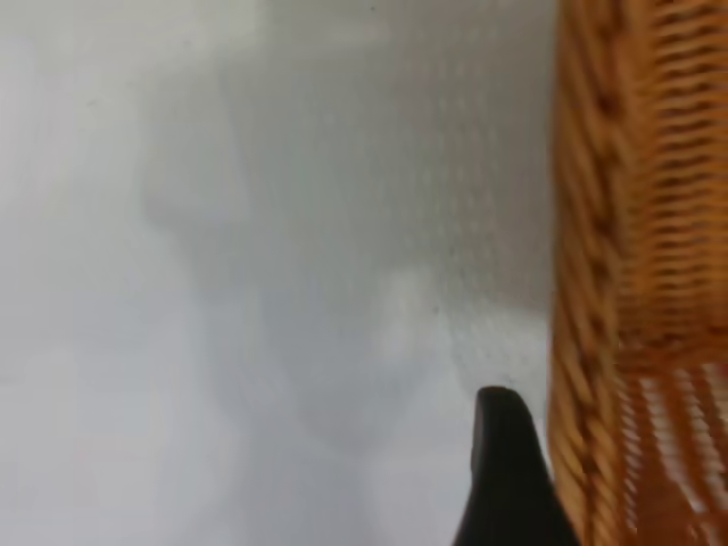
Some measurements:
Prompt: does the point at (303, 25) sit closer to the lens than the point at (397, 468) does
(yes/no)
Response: Yes

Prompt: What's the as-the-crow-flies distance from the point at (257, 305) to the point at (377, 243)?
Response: That's roughly 49mm.

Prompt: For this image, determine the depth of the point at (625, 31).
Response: That's 207mm.

